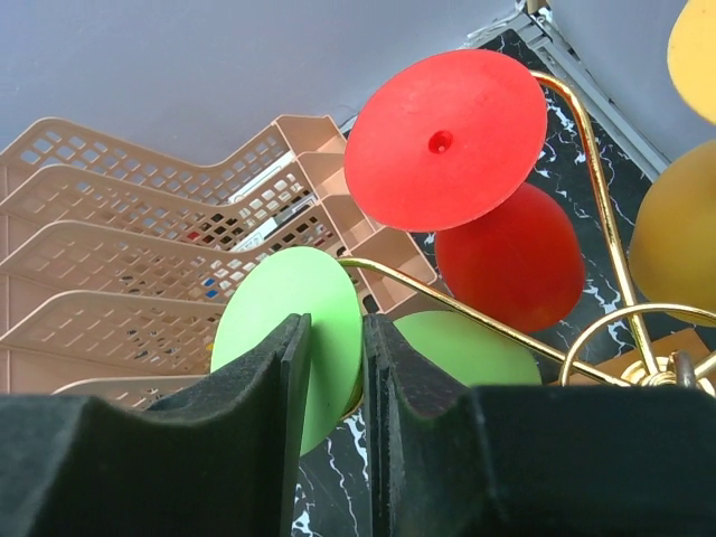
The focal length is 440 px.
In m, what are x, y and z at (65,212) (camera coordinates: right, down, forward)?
(-0.308, -0.064, 0.458)

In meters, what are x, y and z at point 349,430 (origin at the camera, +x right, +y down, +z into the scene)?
(-0.010, 0.173, 0.483)

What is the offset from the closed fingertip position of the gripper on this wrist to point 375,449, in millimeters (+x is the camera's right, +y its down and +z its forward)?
(12, 24, -49)

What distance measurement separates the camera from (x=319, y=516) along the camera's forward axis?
0.463m

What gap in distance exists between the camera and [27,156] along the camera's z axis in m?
0.485

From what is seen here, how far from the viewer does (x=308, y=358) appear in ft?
0.464

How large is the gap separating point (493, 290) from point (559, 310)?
0.186ft

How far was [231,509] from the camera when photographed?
0.062m

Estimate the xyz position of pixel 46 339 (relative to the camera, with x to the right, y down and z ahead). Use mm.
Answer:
(-261, 56, 364)

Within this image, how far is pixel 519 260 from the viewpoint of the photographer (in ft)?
0.685

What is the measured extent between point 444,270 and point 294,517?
1.238 ft

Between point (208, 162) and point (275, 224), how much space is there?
7.10 inches

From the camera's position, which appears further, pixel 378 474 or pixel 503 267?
pixel 503 267

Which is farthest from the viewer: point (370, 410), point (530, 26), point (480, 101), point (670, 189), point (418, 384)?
point (530, 26)

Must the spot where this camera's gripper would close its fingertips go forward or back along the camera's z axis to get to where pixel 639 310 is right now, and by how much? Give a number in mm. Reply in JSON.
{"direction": "back", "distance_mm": 20}

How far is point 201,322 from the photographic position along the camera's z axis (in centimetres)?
44.3

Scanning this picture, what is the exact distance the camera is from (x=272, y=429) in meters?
0.084

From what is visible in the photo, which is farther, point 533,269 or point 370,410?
point 533,269

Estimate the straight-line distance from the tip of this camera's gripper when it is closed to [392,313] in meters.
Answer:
0.279

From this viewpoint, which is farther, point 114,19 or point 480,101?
point 114,19

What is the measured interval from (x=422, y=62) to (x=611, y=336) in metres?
0.351

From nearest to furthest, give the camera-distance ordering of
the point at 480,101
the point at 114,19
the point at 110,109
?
1. the point at 480,101
2. the point at 114,19
3. the point at 110,109

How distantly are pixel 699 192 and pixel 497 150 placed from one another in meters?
0.105

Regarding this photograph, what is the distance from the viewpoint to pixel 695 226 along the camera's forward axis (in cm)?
18.6

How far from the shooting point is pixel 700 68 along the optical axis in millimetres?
127

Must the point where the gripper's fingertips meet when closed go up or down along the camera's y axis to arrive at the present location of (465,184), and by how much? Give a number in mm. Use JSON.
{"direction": "up", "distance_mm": 46}

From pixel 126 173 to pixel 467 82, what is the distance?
0.508 m
